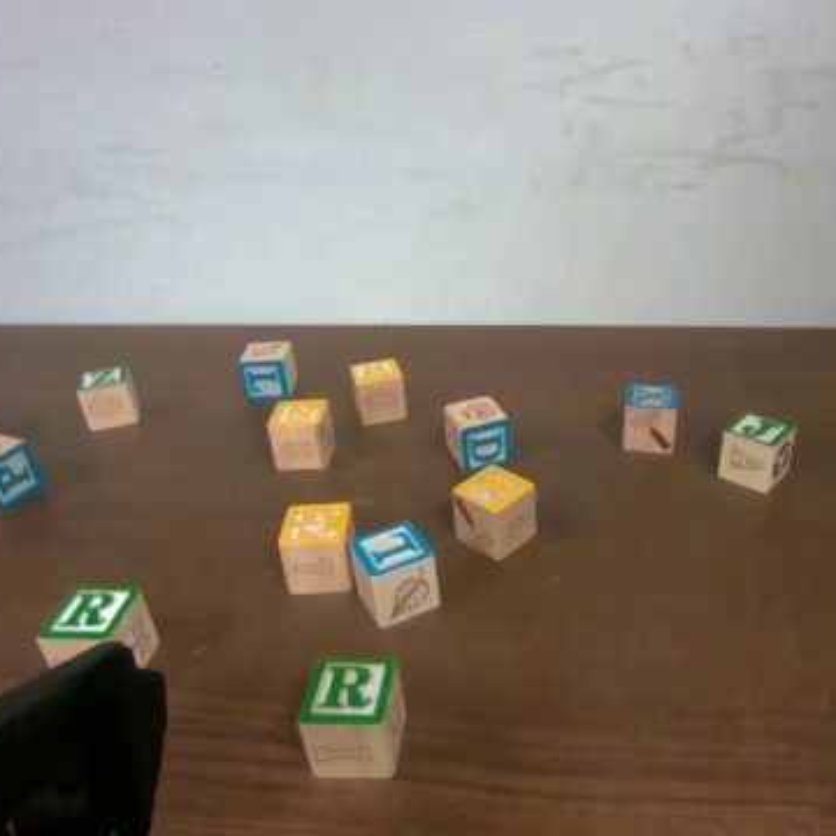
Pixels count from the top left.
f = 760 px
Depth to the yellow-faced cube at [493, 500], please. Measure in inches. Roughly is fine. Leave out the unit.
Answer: 14
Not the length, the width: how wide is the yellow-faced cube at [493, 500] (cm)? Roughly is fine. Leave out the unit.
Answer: 4
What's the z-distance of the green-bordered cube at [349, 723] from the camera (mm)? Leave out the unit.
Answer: 257
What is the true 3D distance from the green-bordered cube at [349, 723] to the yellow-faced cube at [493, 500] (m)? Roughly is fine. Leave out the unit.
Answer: 0.14
